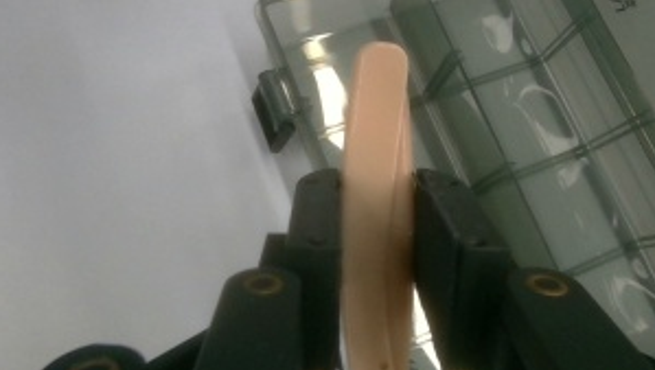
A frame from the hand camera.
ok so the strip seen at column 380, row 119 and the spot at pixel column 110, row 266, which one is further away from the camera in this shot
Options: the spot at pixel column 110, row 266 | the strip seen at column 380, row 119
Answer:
the spot at pixel column 110, row 266
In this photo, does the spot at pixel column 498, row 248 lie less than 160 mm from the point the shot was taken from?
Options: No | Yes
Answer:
Yes
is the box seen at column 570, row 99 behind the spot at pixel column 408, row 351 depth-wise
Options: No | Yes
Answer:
Yes
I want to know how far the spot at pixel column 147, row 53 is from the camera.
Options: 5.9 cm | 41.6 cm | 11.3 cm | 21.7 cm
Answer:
21.7 cm
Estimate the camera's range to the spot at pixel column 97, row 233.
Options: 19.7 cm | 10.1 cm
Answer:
19.7 cm
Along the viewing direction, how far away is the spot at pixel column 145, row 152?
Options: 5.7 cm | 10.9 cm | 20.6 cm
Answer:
20.6 cm
